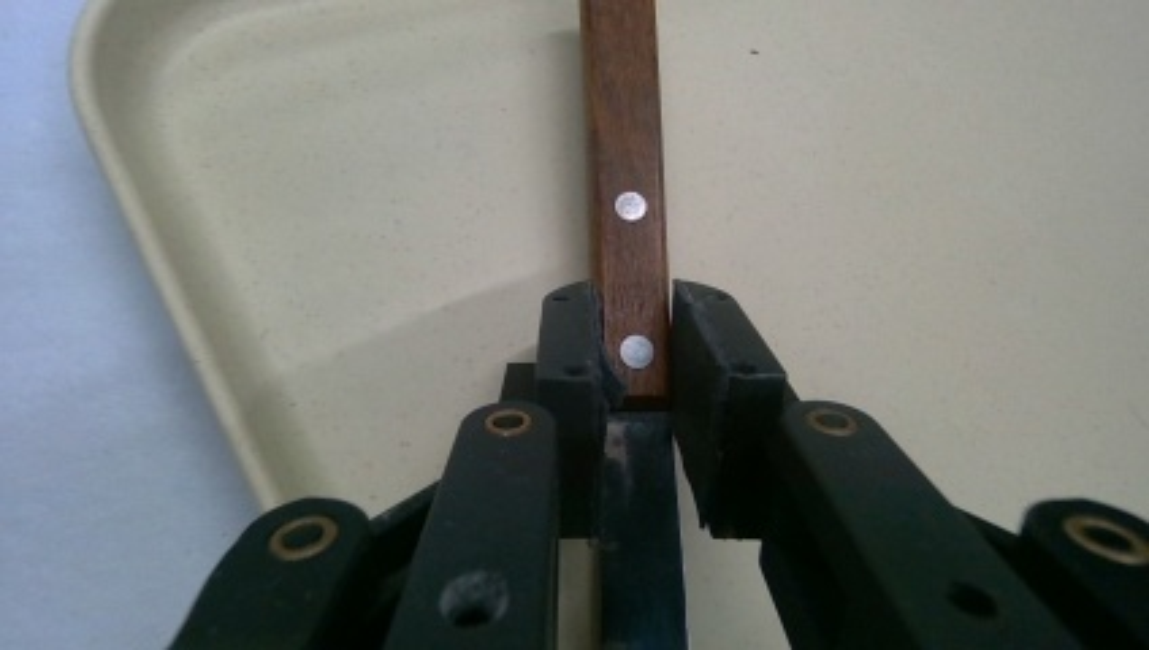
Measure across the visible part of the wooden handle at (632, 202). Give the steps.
Actual span ~ 1.2 cm
Endpoints: (592, 205), (663, 201)
Apparent span = sqrt((663 - 592)**2 + (205 - 201)**2) = 71 px
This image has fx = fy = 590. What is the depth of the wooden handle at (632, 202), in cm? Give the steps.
Depth = focal length * actual span / apparent span = 590 * 1.2 / 71 = 10.0 cm
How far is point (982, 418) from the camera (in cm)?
14.3
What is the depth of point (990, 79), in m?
0.18
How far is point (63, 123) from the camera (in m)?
0.10
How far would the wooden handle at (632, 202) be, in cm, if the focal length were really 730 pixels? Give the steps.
Depth = focal length * actual span / apparent span = 730 * 1.2 / 71 = 12.3 cm
